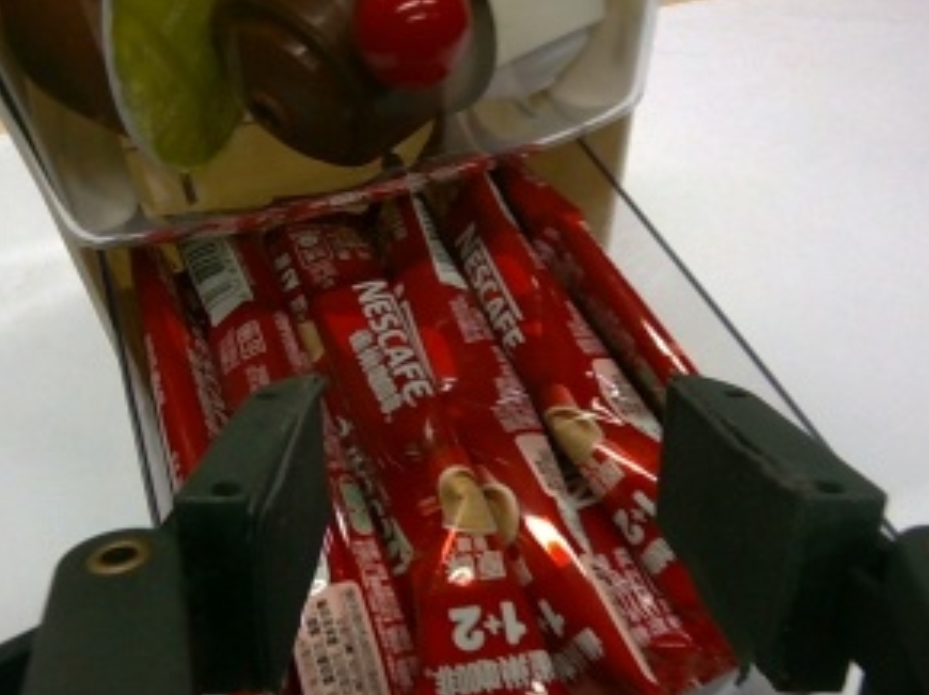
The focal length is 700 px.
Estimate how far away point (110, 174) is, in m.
0.128
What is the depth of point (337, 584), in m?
0.127
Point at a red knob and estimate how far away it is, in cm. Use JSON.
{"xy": [411, 24], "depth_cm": 9.9}
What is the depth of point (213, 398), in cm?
15.0
